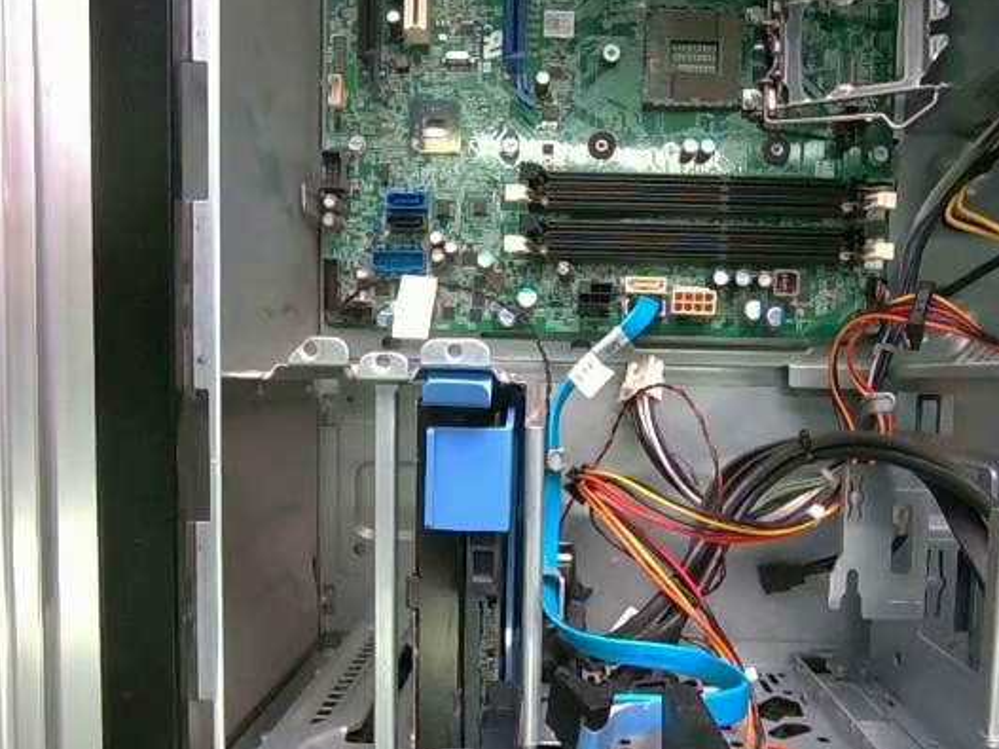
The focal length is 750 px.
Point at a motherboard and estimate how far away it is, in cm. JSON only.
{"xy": [550, 145], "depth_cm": 32.1}
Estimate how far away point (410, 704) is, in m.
0.202
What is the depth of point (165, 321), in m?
0.171
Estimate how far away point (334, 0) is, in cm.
31.9
